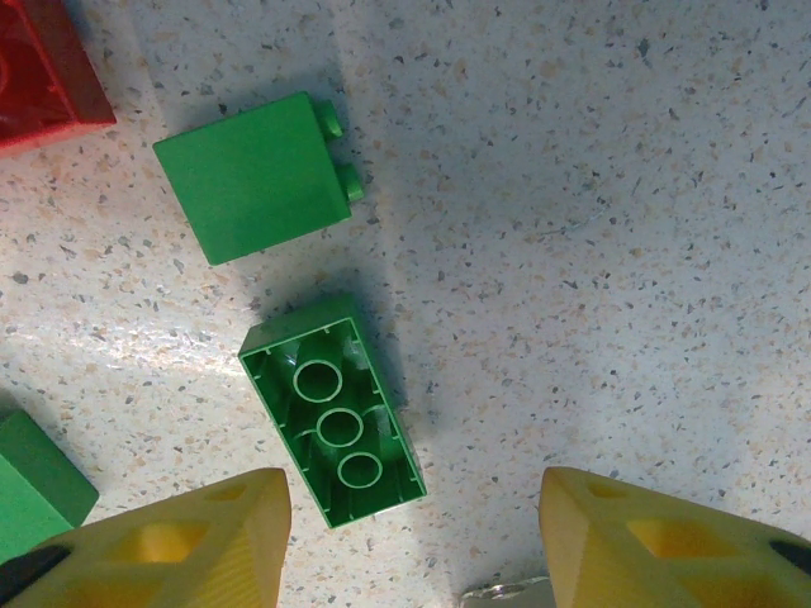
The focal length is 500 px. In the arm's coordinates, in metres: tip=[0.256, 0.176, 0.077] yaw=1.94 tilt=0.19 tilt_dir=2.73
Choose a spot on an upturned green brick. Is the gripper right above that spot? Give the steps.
Upturned green brick: pixel (333, 426)
Going straight down, the gripper lands at: (390, 378)
Gap right in the picture ≈ -0.017 m
Gap up in the picture ≈ -0.015 m
Picture right, in the arm's axes = (cos(yaw), sin(yaw)) = (cos(1.94), sin(1.94)) = (-0.361, 0.933)
Picture up, in the arm's axes = (-sin(yaw), cos(yaw)) = (-0.933, -0.361)
Move = gap right · picture right + gap up · picture up = -0.017 · (-0.361, 0.933) + (-0.015) · (-0.933, -0.361) = (0.020, -0.010) m
Goal = tip + move = (0.256, 0.176) + (0.020, -0.010) = (0.276, 0.166) m
Distance to move = √(0.020² + (-0.010)²) = 0.022 m
Lined up (within 0.02 m)? 0.022 ≥ 0.02, so no
